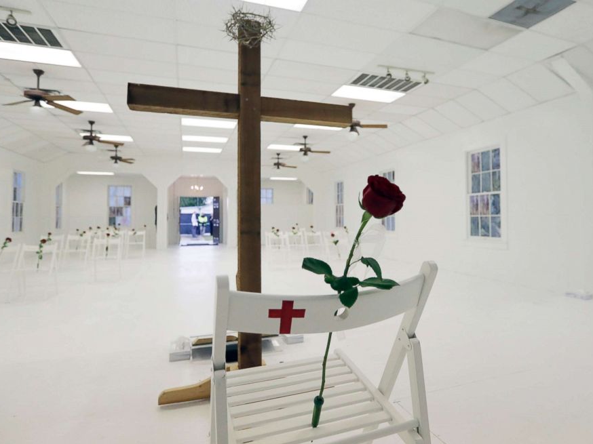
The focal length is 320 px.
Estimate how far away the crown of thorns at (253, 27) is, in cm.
152.5
